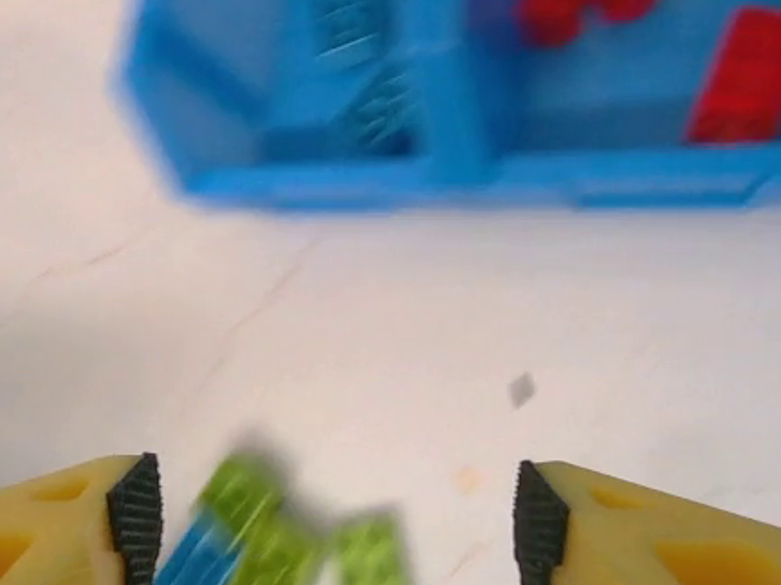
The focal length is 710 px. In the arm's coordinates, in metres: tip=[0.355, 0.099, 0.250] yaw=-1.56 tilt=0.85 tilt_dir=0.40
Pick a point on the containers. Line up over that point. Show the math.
Containers: pixel (298, 174)
Where the gripper would land: (561, 470)
Gap right in the picture ~ -0.103 m
Gap up in the picture ~ 0.134 m
Picture right, in the arm's axes = (cos(yaw), sin(yaw)) = (cos(-1.56), sin(-1.56)) = (0.011, -1.000)
Picture up, in the arm's axes = (-sin(yaw), cos(yaw)) = (1.000, 0.011)
Move = gap right * picture right + gap up * picture up = -0.103 * (0.011, -1.000) + 0.134 * (1.000, 0.011) = (0.133, 0.104) m
New position = tip + move = (0.355, 0.099) + (0.133, 0.104) = (0.488, 0.203) m
Distance to move = sqrt(0.133**2 + 0.104**2) = 0.169 m
Lined up before the move (within 0.02 m)? 0.169 >= 0.02, so no
